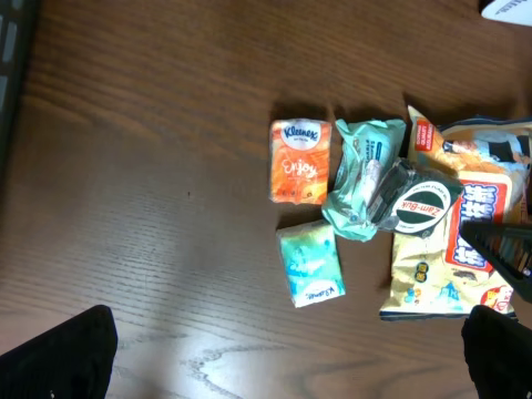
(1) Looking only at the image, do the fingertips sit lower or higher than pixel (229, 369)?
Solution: higher
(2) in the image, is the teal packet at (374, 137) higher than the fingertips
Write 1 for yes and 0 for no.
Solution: 1
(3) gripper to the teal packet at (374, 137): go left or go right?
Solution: right
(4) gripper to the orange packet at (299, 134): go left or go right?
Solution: right
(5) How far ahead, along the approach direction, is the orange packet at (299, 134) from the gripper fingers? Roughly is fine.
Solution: 24 cm
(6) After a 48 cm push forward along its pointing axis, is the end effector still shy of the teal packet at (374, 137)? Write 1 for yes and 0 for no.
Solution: 0
